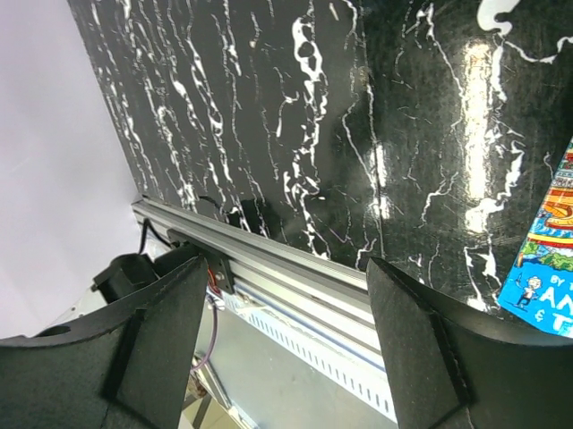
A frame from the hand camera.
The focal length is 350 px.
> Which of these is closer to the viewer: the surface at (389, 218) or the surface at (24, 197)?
The surface at (389, 218)
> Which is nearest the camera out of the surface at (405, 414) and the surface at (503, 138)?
The surface at (405, 414)
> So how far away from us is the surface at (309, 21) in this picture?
Approximately 24.1cm
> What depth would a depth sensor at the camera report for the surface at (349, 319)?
Approximately 34.5cm
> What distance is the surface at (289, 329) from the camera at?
Approximately 44.4cm
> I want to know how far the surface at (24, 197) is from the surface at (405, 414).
Approximately 78.1cm
